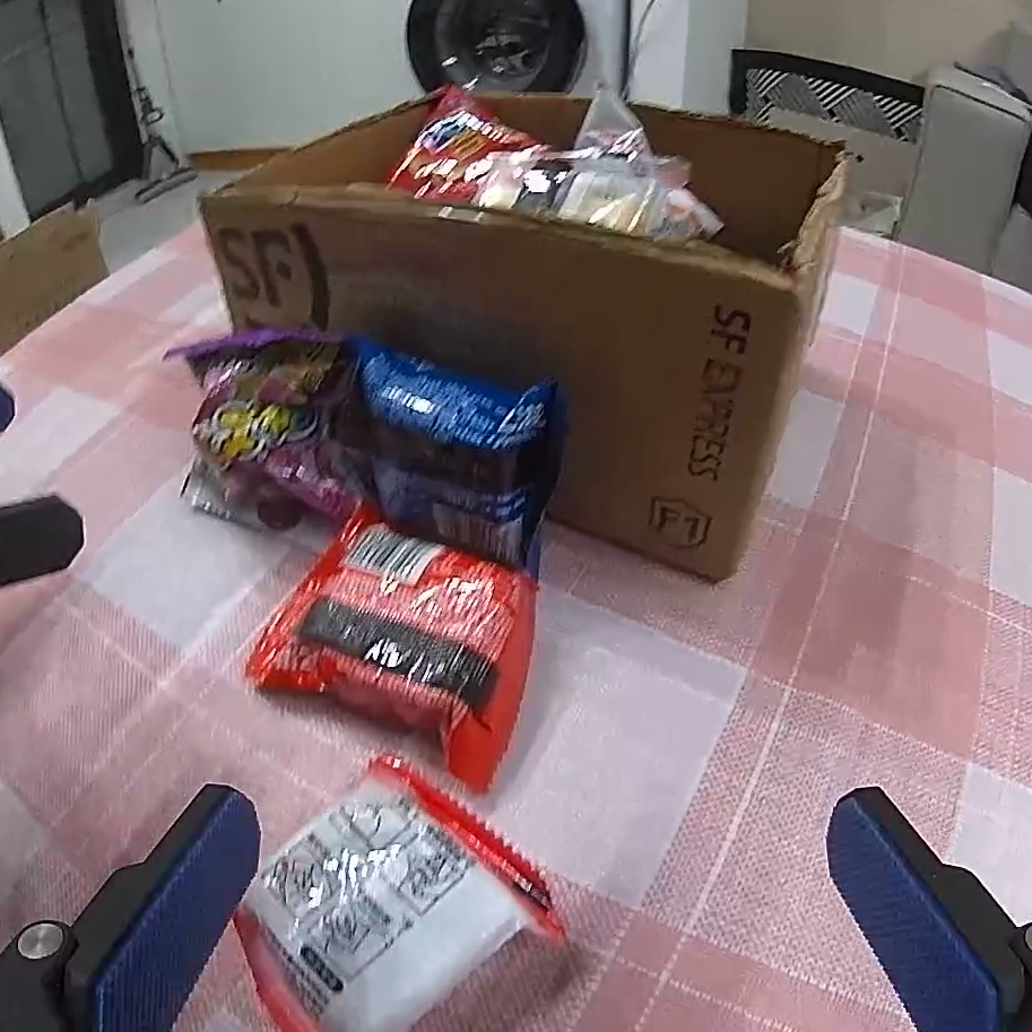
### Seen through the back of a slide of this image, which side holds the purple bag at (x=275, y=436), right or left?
right

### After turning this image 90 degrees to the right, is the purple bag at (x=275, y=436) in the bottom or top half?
top

